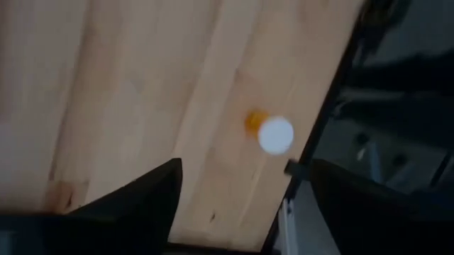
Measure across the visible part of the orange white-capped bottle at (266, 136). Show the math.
Real size ≈ 4.1 cm
Edges: (263, 149), (273, 116)
Size in the image = √((273 - 263)² + (149 - 116)²) = 34 px
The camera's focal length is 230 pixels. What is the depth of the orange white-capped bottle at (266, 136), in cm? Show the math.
Depth = focal length · real size / size in the image = 230 · 4.1 / 34 = 27.7 cm
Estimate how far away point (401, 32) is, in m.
0.350
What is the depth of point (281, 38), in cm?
31.4
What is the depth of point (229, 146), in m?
0.336
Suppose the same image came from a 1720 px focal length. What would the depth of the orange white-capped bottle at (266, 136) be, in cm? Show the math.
Depth = focal length · real size / size in the image = 1720 · 4.1 / 34 = 207.4 cm
